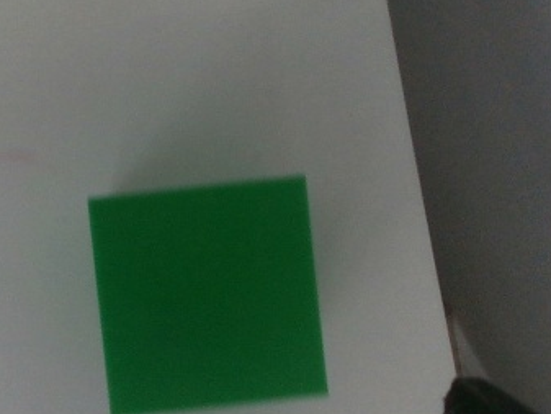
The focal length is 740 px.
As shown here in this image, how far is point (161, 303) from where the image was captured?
0.519 ft

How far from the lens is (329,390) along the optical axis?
21.5 centimetres

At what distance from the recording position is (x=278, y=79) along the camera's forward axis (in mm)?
217

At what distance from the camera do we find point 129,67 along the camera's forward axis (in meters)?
0.21

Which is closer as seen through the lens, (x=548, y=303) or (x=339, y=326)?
(x=339, y=326)

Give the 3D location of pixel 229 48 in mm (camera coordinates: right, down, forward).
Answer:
(-13, -46, 215)

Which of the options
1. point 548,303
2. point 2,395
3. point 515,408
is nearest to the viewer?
point 515,408

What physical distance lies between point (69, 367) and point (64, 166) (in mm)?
58

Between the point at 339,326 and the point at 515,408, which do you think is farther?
the point at 339,326

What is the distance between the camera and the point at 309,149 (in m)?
0.22

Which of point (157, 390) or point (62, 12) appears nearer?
point (157, 390)

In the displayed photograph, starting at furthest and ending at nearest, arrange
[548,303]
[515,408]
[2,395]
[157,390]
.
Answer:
1. [548,303]
2. [2,395]
3. [157,390]
4. [515,408]

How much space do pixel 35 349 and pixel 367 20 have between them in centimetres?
13.4

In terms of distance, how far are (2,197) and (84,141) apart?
0.03 metres

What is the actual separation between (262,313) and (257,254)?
13 millimetres

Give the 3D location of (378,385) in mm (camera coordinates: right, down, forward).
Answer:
(29, 51, 217)

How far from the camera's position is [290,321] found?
0.16 metres

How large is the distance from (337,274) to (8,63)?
0.367 ft

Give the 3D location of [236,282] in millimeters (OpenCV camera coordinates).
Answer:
(-8, 16, 161)

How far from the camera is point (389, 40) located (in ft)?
0.73

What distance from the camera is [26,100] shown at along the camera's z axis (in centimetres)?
20.4

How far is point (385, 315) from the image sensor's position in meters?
0.22
